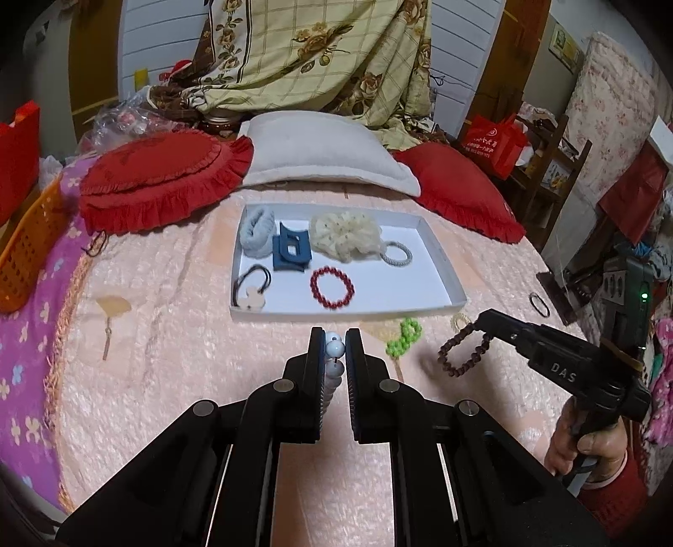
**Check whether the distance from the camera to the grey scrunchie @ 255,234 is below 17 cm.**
Nope

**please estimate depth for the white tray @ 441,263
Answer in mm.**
425

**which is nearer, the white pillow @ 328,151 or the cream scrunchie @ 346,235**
cream scrunchie

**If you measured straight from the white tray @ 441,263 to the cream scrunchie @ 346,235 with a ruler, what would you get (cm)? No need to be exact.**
18

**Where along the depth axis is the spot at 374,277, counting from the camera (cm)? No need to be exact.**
39

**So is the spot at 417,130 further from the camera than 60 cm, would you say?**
Yep

